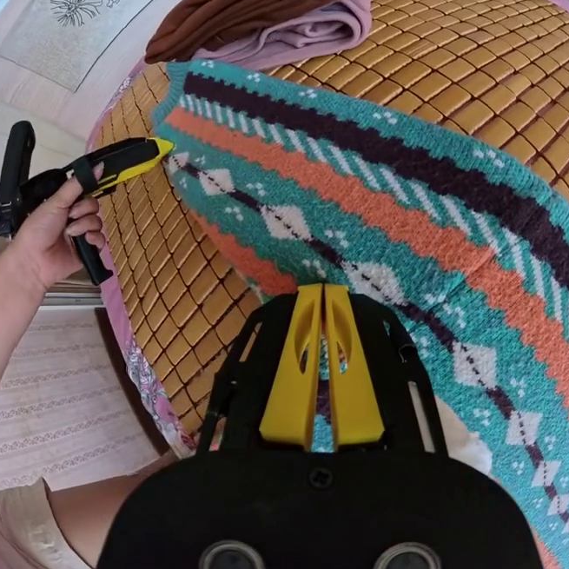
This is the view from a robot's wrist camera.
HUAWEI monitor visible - No
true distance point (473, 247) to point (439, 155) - 6.5 cm
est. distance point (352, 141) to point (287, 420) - 17.5 cm
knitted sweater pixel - (443, 226)
